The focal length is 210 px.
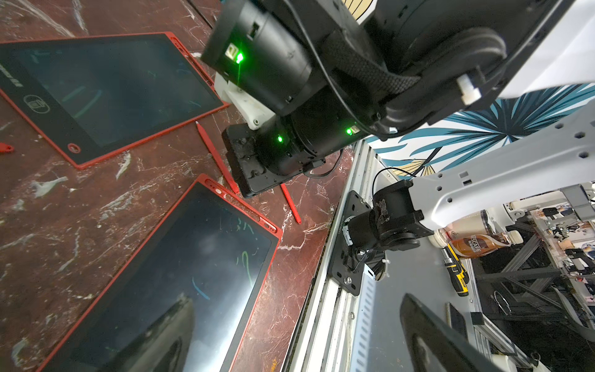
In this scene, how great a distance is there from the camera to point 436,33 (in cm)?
9.8

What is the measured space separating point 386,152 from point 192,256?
580 mm

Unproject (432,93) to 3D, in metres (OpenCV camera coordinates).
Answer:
(0.070, -0.044, 0.107)

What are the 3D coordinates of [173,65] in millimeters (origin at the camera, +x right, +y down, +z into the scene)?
(-193, -175, 327)

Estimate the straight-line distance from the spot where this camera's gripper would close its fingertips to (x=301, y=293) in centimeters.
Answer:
23.6

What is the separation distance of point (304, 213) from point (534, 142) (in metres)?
0.30

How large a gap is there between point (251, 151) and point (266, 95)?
89mm

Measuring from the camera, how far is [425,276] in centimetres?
51.7

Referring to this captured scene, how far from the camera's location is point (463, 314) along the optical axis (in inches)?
21.86

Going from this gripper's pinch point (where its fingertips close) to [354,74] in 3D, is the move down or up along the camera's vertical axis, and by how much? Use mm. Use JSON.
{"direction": "up", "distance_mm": 107}

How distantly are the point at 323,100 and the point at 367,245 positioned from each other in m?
0.29

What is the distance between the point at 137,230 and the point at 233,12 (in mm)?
223

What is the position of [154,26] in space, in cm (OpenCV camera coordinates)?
(-23.1, -24.0, 33.7)

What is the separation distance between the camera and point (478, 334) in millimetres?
562

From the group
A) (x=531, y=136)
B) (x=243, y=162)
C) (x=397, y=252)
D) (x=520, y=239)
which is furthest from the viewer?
(x=520, y=239)

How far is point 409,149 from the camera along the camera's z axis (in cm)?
60.0

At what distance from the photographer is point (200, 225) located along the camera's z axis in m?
0.26

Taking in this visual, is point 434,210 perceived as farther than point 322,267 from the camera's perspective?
No

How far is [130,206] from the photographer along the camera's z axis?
0.742 feet

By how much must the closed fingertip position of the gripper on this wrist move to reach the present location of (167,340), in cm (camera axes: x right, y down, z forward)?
(-4.7, 0.2, -2.0)

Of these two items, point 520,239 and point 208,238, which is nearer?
point 208,238

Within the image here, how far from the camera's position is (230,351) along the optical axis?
0.23m

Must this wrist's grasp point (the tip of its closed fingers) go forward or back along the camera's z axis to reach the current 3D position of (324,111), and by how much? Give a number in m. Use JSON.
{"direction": "forward", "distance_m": 0.053}

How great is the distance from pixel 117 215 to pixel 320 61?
242mm

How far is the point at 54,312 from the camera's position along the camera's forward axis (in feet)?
0.55

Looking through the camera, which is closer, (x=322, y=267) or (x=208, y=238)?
(x=208, y=238)

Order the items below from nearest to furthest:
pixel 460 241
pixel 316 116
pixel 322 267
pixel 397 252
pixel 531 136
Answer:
pixel 316 116
pixel 531 136
pixel 322 267
pixel 397 252
pixel 460 241
